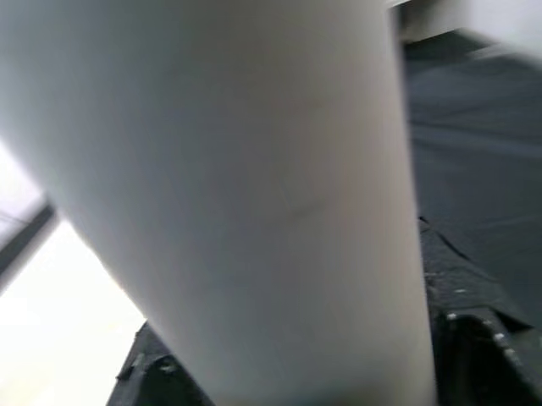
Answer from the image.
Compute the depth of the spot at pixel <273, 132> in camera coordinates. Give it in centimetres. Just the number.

4.4

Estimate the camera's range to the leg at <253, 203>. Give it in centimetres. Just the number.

4.7

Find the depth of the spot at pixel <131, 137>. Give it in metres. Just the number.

0.043

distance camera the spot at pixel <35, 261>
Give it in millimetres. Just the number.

341

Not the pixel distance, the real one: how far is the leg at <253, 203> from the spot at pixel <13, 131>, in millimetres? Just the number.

35

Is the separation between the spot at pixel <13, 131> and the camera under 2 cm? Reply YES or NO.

NO

